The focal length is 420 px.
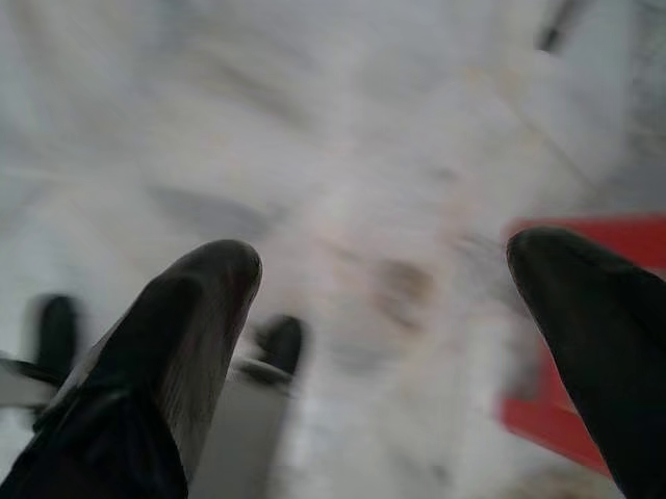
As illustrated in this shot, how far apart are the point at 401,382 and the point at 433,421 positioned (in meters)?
0.078

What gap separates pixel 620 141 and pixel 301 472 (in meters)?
0.819

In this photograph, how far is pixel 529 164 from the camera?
0.751 metres

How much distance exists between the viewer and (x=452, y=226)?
658 millimetres

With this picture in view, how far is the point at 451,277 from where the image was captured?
644 millimetres

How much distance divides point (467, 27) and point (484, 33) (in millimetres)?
33

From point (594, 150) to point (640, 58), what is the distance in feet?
0.662

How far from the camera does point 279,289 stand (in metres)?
0.616

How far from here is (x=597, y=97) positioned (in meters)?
0.793

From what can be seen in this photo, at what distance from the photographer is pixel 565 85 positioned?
2.576 feet

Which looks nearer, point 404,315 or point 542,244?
point 542,244

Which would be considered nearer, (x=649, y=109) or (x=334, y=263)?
(x=334, y=263)

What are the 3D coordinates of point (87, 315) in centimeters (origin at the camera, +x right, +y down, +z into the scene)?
(-35.4, 10.3, 60.1)

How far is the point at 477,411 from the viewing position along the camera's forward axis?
25.02 inches

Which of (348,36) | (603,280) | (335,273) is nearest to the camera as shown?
(603,280)

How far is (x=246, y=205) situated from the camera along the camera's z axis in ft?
2.071

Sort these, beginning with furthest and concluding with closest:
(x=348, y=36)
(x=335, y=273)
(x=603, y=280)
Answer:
(x=348, y=36) → (x=335, y=273) → (x=603, y=280)

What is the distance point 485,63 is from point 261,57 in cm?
40.5

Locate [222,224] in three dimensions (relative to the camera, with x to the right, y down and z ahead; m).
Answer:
(-0.166, -0.030, 0.625)

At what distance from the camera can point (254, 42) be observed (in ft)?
2.424

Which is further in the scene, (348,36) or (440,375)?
(348,36)

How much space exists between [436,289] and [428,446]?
0.235m

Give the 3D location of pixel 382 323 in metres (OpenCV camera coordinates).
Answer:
(0.073, 0.119, 0.629)
